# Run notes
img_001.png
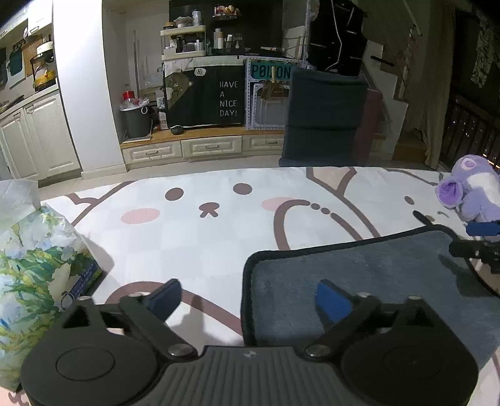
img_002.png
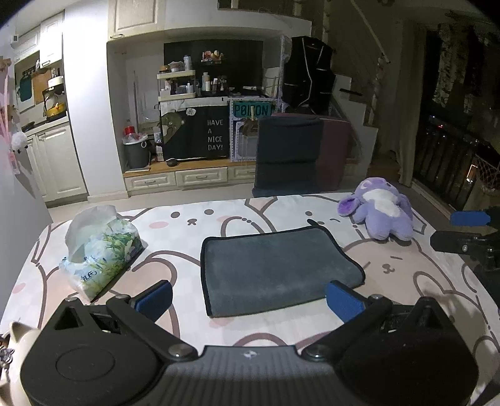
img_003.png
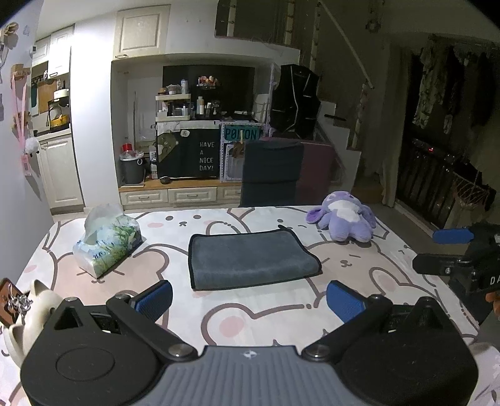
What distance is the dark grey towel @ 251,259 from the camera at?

56.7 centimeters

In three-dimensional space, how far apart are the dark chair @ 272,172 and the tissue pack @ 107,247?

113.4 centimeters

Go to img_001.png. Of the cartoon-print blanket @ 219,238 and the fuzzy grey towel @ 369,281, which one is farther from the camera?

the cartoon-print blanket

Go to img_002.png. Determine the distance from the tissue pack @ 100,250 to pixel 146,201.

182.4 centimeters

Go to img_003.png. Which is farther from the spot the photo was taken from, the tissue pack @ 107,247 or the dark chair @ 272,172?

the dark chair

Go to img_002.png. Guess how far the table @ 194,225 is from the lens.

56.2 centimeters

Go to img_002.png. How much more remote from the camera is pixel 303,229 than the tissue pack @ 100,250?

17.8 centimeters

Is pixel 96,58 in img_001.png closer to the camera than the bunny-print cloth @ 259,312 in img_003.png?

no

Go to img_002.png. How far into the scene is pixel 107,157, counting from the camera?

180.5 centimeters

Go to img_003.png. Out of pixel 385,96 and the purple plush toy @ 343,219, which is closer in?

the purple plush toy @ 343,219

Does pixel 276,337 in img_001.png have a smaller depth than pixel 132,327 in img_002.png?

no

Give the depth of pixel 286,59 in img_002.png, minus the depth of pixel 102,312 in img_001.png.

150.5 centimeters

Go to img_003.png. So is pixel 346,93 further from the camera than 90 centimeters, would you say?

yes

